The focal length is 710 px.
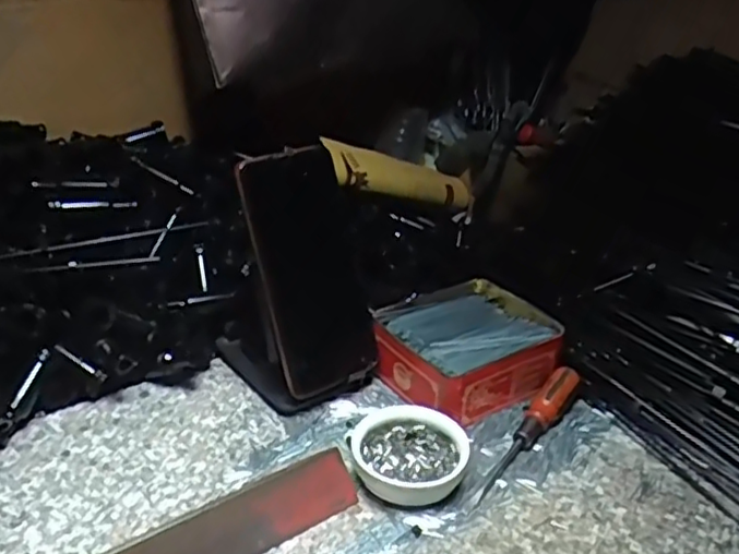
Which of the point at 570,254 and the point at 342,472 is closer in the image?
the point at 342,472

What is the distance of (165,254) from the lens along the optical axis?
56.9 cm

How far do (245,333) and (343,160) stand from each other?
0.719ft

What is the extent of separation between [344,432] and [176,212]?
9.36 inches

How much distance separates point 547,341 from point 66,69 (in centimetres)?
49.3

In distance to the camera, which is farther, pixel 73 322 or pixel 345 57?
pixel 345 57

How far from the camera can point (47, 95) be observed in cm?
65.5

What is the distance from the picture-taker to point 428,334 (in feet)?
1.766

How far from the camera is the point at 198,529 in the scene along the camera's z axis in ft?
1.272

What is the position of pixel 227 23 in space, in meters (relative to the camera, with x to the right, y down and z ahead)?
(-0.122, -0.219, 0.616)

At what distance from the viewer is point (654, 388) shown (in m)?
0.527

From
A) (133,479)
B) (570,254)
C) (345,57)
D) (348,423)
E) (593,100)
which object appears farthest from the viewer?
(593,100)

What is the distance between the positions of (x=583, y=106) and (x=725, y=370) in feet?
1.252

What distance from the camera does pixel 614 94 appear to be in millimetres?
728

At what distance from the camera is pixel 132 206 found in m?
0.578

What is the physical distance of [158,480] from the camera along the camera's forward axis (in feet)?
1.468

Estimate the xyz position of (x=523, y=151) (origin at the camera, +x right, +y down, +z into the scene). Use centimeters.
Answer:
(17.1, -14.0, 79.6)

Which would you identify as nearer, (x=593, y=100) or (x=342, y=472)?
(x=342, y=472)

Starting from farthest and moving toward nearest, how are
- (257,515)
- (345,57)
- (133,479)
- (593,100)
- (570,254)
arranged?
1. (593,100)
2. (345,57)
3. (570,254)
4. (133,479)
5. (257,515)

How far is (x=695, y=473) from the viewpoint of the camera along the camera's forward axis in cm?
47.2

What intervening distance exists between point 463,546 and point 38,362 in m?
0.306

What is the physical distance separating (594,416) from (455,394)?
0.365 ft

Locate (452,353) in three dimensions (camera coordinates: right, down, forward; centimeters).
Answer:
(6.1, 5.6, 52.3)
